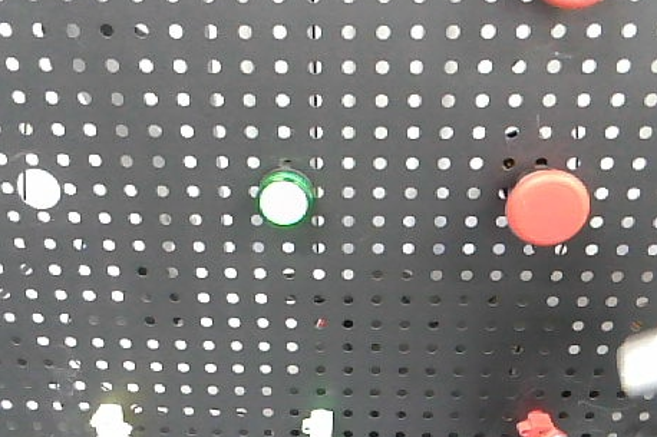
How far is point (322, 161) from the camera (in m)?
0.350
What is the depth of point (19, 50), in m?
0.332
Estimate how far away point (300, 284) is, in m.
0.383
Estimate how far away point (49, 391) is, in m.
0.428
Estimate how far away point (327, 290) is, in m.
0.385
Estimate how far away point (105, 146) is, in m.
0.350
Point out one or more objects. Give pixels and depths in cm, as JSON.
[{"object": "green illuminated push button", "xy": [286, 198], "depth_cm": 34.6}]
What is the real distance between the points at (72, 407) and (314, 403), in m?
0.149
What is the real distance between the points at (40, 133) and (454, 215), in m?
0.211
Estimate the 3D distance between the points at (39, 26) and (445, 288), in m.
0.238
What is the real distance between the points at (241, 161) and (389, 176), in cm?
7.4
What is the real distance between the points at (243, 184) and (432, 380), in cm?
15.7
